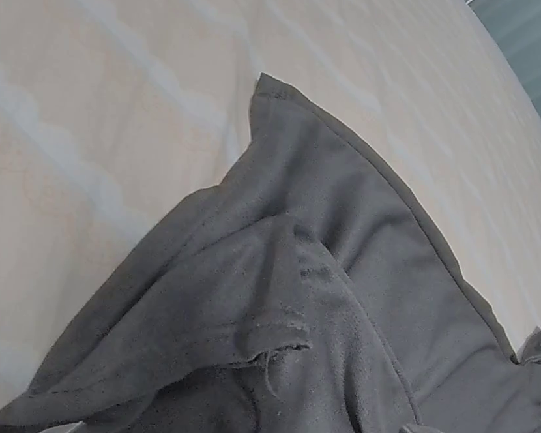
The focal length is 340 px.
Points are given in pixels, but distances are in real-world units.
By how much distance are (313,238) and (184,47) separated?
13.8cm

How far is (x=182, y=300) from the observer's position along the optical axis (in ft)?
0.438

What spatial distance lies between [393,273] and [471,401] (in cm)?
14.5

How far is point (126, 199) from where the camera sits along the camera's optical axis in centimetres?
14.5

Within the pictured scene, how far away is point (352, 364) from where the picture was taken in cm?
17.7

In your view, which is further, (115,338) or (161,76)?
(161,76)

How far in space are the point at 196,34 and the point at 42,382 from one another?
0.693ft

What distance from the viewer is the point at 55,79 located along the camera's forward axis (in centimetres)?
14.3

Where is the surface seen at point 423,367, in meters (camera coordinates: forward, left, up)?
(0.208, -0.107, -0.100)

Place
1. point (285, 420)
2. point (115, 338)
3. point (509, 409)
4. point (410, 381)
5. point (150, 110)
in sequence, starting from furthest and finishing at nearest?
1. point (509, 409)
2. point (410, 381)
3. point (150, 110)
4. point (285, 420)
5. point (115, 338)

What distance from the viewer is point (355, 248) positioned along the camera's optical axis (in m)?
0.206

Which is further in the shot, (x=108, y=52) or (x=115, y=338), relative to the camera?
(x=108, y=52)

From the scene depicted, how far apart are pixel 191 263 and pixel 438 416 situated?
0.211 meters

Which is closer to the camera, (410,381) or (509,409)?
(410,381)

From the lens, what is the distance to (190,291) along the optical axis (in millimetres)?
137

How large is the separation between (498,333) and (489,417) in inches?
3.15

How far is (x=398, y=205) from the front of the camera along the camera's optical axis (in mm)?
242

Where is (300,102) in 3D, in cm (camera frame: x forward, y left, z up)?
(22.3, -2.0, 7.6)

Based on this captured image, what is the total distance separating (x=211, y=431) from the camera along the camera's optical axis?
0.409ft

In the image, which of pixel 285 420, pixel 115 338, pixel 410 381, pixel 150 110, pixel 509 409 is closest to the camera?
pixel 115 338

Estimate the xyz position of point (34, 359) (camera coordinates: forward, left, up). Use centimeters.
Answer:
(10.1, 8.8, -5.1)

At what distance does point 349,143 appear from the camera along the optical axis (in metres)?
0.232
